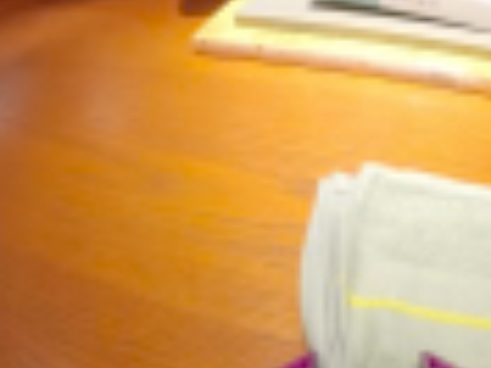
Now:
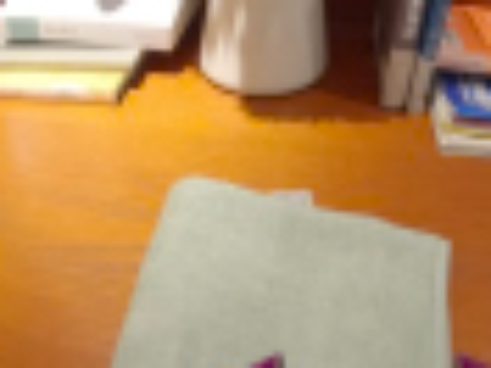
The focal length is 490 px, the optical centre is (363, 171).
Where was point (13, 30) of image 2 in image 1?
out of view
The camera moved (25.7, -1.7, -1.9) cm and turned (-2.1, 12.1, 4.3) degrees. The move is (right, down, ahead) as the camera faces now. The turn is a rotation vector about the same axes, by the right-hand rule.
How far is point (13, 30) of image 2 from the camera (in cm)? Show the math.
Match in image 1: out of view, so can't triangulate
Estimated depth ≈ 40.7 cm
